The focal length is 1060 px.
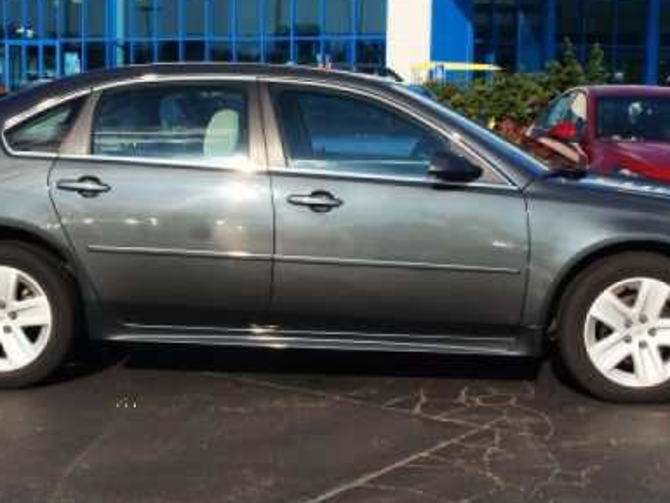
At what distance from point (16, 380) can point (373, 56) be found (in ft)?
80.7

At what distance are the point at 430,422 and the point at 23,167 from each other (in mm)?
2286

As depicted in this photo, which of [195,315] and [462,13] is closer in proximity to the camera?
[195,315]

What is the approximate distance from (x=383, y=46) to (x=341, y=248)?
80.2 ft

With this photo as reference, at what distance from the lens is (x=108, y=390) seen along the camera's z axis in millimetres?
5226

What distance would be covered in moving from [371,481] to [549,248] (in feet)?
4.84

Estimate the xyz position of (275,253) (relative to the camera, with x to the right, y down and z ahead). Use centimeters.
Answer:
(-28, 1, 494)

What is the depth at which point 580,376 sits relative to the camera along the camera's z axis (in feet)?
16.6

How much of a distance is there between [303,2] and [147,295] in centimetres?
2594

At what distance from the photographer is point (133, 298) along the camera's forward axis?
16.6 feet

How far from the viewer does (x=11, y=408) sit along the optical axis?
4.93 metres

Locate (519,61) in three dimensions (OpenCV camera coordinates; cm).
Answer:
(538, -553, 3066)

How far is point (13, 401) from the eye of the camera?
16.5ft

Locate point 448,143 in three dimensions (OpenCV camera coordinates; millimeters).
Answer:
(543, -518, 5060)

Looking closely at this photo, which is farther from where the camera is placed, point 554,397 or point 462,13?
point 462,13

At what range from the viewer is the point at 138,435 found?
15.0 ft

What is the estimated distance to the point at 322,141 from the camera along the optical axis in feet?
16.7

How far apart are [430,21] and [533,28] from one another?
4841mm

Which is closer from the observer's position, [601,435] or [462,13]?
[601,435]

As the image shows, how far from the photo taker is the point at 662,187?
5.41 m

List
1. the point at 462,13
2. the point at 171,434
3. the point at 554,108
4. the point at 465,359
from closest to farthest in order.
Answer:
1. the point at 171,434
2. the point at 465,359
3. the point at 554,108
4. the point at 462,13

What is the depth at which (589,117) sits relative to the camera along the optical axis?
9327mm

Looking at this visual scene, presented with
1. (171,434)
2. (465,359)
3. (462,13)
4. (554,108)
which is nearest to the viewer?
(171,434)
